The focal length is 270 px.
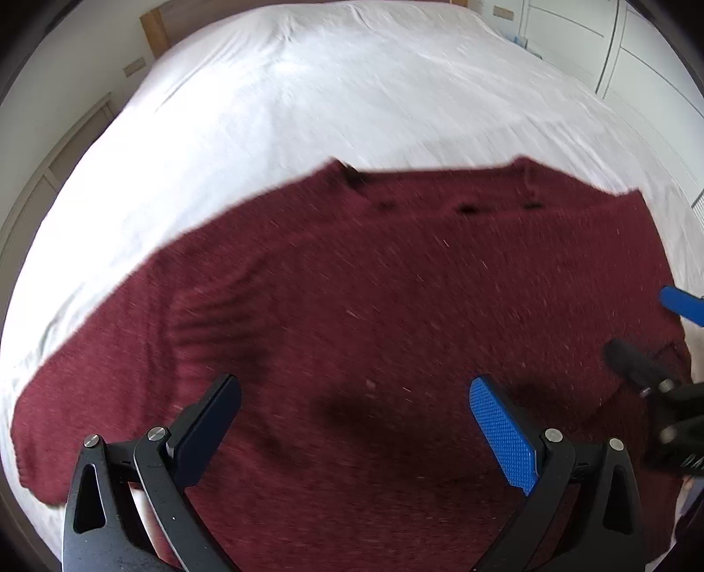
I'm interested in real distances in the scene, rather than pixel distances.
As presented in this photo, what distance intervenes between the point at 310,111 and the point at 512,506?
1.509ft

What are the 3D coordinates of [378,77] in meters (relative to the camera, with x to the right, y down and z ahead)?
(0.038, -0.366, 0.343)

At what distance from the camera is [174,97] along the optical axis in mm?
435

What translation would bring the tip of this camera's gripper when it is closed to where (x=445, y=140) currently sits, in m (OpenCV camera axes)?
(0.104, -0.216, 0.132)

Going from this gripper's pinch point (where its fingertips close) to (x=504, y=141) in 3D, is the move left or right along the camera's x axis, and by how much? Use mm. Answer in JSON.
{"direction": "right", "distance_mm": 185}

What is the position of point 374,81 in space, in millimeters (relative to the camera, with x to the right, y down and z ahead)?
(30, -350, 338)

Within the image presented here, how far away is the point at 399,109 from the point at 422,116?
1.36 inches

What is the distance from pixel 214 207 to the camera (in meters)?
0.231

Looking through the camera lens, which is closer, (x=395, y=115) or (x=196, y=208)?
(x=196, y=208)

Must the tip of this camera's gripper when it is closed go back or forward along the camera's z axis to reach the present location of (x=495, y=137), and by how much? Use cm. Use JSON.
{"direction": "forward", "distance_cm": 13.3}

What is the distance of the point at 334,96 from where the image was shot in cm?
32.8

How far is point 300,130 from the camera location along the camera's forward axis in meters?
0.286

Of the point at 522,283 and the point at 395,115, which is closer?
the point at 522,283

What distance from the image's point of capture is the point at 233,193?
0.237 meters

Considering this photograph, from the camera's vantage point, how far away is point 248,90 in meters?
0.372

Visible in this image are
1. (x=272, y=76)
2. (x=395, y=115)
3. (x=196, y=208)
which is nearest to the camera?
(x=196, y=208)

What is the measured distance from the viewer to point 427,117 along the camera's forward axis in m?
0.284

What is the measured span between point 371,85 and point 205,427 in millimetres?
467

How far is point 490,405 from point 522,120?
404mm

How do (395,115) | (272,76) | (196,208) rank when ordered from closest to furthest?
(196,208)
(395,115)
(272,76)

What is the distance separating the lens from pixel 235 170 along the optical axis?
25.4cm

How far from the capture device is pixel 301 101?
12.86 inches

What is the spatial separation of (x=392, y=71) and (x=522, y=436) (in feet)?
1.679

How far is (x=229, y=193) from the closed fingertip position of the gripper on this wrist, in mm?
215

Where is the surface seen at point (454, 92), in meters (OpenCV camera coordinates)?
(0.151, -0.314, 0.307)

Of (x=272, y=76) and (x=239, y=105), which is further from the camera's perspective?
(x=272, y=76)

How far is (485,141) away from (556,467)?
33.1 cm
